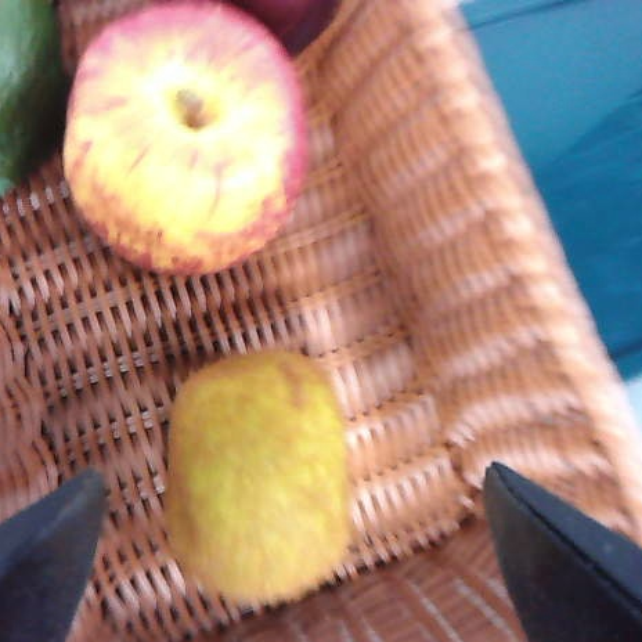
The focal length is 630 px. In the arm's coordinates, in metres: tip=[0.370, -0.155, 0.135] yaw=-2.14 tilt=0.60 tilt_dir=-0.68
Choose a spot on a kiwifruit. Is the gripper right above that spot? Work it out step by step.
Kiwifruit: pixel (256, 469)
Spot straight below the gripper: (289, 484)
Gap right in the image: about -0.008 m
Gap up in the image: about 0.003 m
Image right, in the arm's axes = (cos(yaw), sin(yaw)) = (cos(-2.14), sin(-2.14)) = (-0.539, -0.842)
Image up, in the arm's axes = (-sin(yaw), cos(yaw)) = (0.842, -0.539)
Move = gap right * image right + gap up * image up = -0.008 * (-0.539, -0.842) + 0.003 * (0.842, -0.539) = (0.007, 0.005) m
New position = tip + move = (0.370, -0.155) + (0.007, 0.005) = (0.377, -0.150) m
Length of the move = sqrt(0.007^2 + 0.005^2) = 0.009 m
Lined up (within 0.02 m)? 0.009 < 0.02, so yes
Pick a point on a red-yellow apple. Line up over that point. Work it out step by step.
Red-yellow apple: pixel (187, 130)
Spot straight below the gripper: (289, 484)
Gap right in the image: about -0.027 m
Gap up in the image: about 0.090 m
Image right, in the arm's axes = (cos(yaw), sin(yaw)) = (cos(-2.14), sin(-2.14)) = (-0.539, -0.842)
Image up, in the arm's axes = (-sin(yaw), cos(yaw)) = (0.842, -0.539)
Move = gap right * image right + gap up * image up = -0.027 * (-0.539, -0.842) + 0.090 * (0.842, -0.539) = (0.090, -0.026) m
New position = tip + move = (0.370, -0.155) + (0.090, -0.026) = (0.460, -0.181) m
Length of the move = sqrt(0.090^2 + (-0.026)^2) = 0.094 m
Already lined up (within 0.02 m)? 0.094 >= 0.02, so no
